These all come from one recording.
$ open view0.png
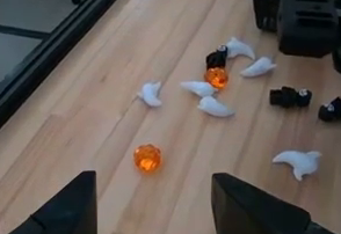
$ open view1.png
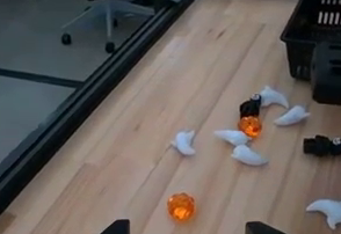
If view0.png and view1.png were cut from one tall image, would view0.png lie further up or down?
down
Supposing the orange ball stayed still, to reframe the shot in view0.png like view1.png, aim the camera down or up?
up
